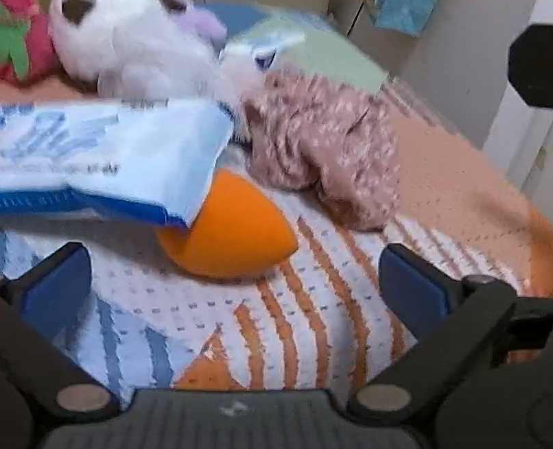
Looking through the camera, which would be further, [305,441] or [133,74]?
[133,74]

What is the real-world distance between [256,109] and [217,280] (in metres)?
0.091

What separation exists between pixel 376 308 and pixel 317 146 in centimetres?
7.6

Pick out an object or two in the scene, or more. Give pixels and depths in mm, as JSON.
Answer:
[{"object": "strawberry plush", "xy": [12, 33], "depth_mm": 255}, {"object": "white plush", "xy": [129, 30], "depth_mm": 228}, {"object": "orange egg-shaped sponge", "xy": [230, 232], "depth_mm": 175}, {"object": "blue-and-white packet", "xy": [81, 167], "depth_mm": 169}]

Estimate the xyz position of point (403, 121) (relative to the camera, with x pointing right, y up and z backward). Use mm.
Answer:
(88, 68, -339)

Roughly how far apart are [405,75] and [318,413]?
3.481 ft

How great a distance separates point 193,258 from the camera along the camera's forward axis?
0.180 metres

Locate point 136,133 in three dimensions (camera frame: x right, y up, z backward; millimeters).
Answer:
(-53, 34, -188)

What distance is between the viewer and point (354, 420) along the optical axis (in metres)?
0.064

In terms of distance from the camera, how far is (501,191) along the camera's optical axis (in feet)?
0.957

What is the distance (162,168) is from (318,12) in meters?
1.248

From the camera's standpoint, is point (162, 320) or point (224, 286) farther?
point (224, 286)

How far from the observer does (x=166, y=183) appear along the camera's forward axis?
16.5 cm

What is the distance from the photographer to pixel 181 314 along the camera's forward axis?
7.00 inches

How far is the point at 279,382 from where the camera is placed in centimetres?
17.1

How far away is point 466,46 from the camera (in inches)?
33.13

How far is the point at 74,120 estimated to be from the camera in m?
0.204

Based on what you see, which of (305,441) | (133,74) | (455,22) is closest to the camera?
(305,441)
